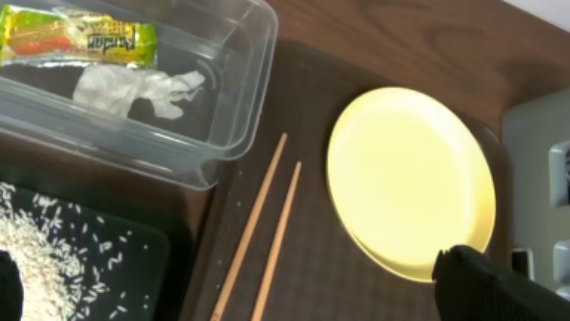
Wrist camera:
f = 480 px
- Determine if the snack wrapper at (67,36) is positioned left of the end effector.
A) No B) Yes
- B) Yes
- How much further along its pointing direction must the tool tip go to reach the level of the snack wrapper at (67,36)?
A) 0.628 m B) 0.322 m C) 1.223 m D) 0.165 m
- B) 0.322 m
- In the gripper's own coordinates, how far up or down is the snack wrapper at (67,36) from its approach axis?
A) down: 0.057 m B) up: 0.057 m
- A) down: 0.057 m
